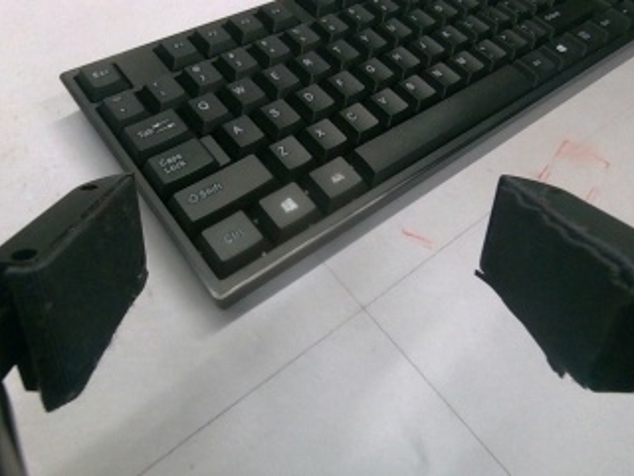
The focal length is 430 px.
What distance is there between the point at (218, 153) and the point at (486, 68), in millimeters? about 147 millimeters
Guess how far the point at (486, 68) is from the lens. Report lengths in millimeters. about 224 millimeters
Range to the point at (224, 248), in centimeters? about 14.4 centimeters
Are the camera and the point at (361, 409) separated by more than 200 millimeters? no
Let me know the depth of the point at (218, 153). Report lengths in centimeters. about 16.6 centimeters
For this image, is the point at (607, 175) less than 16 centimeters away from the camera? no
